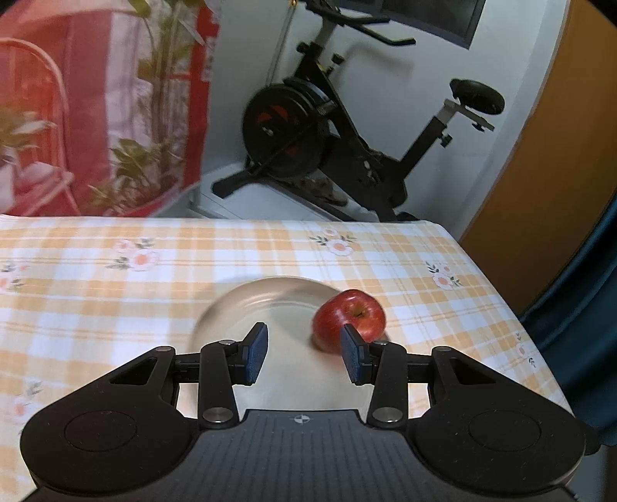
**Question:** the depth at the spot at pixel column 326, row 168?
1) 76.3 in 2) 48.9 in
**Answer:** 2)

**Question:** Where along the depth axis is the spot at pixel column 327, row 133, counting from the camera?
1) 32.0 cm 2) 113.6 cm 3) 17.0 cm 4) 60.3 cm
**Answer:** 2)

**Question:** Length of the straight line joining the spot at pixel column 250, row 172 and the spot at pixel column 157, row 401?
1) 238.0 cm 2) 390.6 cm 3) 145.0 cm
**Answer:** 3)

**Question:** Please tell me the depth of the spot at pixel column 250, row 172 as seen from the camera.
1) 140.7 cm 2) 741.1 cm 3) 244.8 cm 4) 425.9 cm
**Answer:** 1)

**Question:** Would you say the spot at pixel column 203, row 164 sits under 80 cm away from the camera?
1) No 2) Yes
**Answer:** 1)

